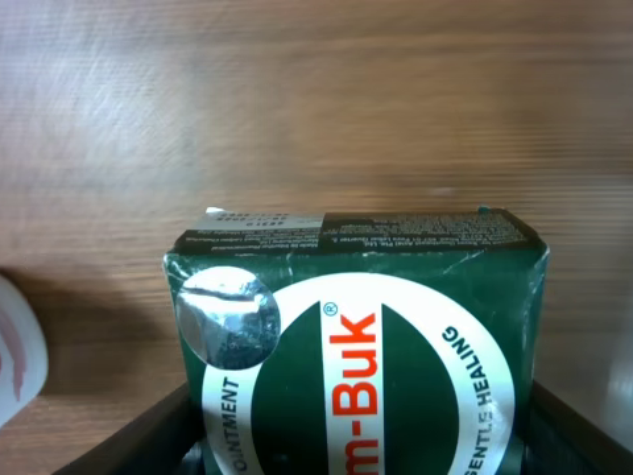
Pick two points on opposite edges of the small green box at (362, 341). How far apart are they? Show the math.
Physical size ≈ 5.9 cm
Opposite edges: (181, 341), (534, 341)
Size in the image = 534 − 181 = 353 px
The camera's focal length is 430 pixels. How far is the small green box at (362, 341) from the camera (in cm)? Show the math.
Distance = focal length × physical size / size in the image = 430 × 5.9 / 353 = 7.2 cm
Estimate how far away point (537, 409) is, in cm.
7.5
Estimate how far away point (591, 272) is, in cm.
18.7
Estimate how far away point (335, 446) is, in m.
0.075
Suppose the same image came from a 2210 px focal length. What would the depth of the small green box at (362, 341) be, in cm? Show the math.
Distance = focal length × physical size / size in the image = 2210 × 5.9 / 353 = 36.9 cm
